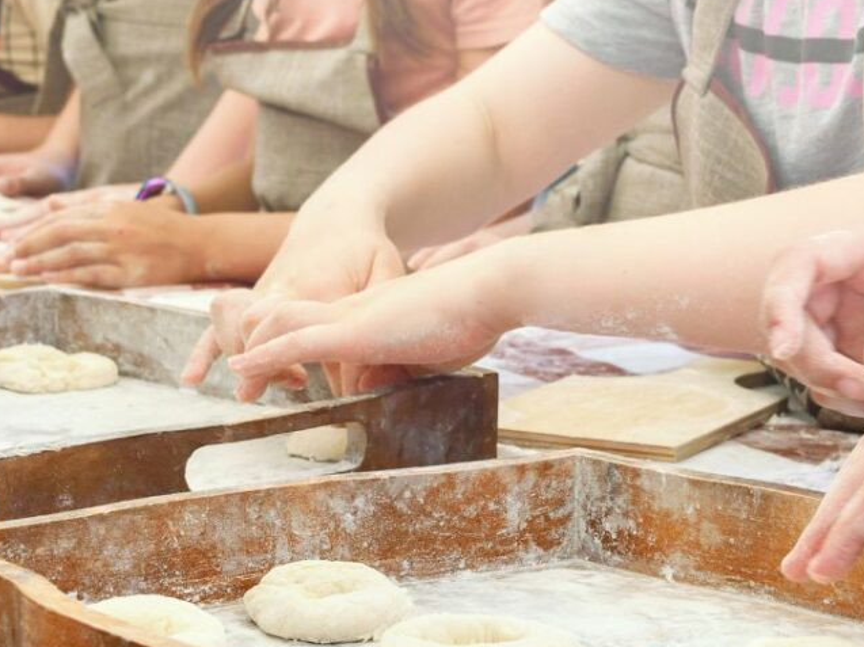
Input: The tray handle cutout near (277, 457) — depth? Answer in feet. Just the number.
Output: 4.8
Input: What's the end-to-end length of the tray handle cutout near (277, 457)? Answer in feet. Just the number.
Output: 0.3
